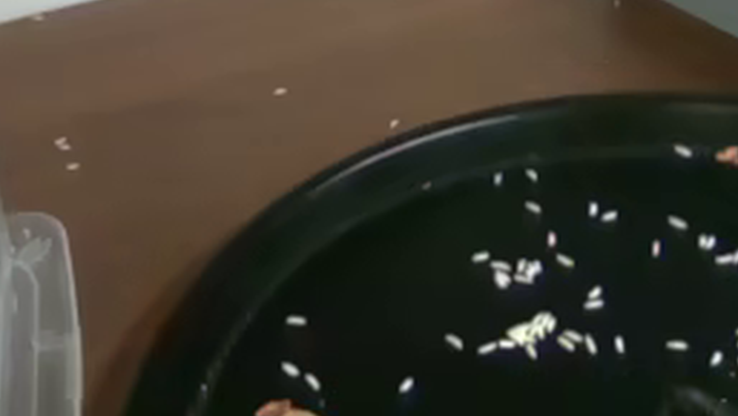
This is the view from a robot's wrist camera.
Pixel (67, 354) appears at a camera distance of 13.0 in.
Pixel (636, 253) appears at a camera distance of 14.4 in.
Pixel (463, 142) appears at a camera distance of 16.0 in.
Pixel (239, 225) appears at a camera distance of 15.6 in.
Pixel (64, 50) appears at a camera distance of 21.2 in.
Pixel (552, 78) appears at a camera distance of 18.9 in.
